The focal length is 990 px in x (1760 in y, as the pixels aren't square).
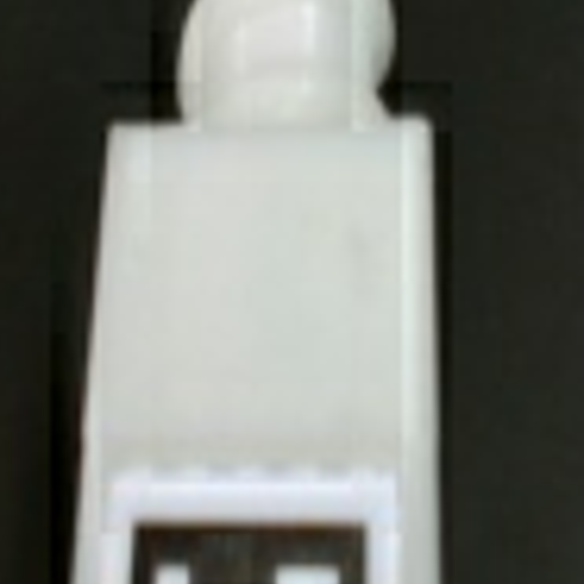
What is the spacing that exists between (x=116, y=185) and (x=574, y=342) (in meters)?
0.056

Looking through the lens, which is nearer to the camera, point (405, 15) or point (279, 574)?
point (279, 574)

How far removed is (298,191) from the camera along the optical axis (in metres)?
0.090

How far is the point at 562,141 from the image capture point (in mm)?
124

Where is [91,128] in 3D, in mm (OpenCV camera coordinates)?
(-26, -12, 130)

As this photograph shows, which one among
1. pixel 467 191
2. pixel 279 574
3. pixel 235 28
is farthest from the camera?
pixel 467 191

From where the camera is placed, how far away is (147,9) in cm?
13.5

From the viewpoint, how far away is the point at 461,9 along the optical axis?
13.1cm

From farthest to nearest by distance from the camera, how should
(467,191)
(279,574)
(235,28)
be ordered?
(467,191)
(235,28)
(279,574)

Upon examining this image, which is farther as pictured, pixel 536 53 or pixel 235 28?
pixel 536 53

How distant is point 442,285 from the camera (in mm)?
120

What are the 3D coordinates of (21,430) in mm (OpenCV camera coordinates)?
(-32, 9, 119)

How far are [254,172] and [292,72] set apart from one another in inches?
0.42

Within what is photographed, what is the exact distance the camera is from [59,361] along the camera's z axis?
0.397 ft

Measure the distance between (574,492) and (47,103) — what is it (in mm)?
73

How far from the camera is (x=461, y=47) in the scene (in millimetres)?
129

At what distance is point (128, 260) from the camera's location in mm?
89

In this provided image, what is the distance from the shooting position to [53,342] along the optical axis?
0.400ft

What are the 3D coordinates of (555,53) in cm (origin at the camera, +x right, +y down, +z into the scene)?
(3.4, -1.7, 12.8)

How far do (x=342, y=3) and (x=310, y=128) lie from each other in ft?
0.044

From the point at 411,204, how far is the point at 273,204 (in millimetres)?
12

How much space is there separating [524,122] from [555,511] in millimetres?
30

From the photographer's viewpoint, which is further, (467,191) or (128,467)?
(467,191)
